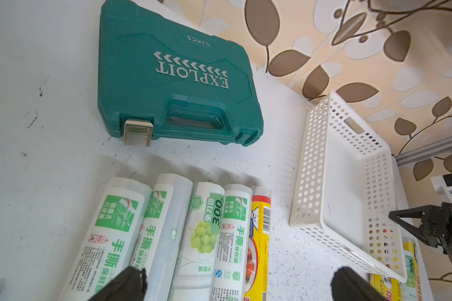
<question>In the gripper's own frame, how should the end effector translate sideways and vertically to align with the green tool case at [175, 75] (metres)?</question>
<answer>0.093 metres left, 0.064 metres up.</answer>
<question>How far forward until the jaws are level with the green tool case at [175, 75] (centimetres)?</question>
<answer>25.0 centimetres.</answer>
